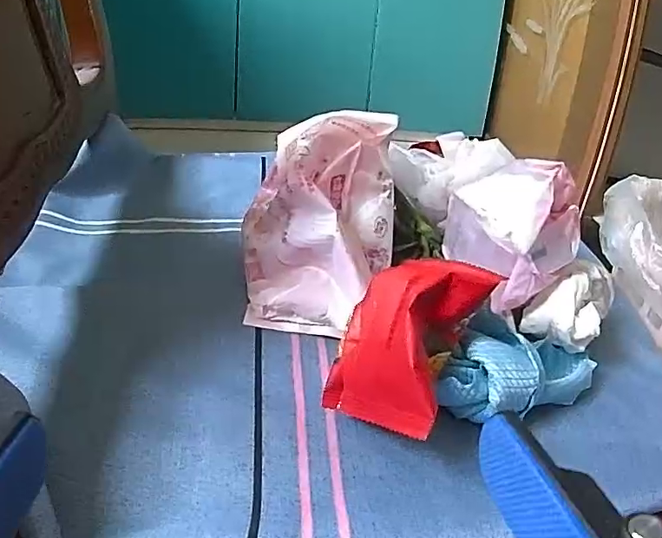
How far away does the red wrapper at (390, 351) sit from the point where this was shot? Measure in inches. 8.7in
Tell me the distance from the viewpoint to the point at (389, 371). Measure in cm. 22.2cm
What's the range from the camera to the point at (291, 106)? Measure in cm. 162.2cm
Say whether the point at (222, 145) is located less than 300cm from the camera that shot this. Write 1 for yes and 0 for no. 1
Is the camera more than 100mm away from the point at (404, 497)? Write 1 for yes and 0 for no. 1
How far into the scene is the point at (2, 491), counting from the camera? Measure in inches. 3.1in
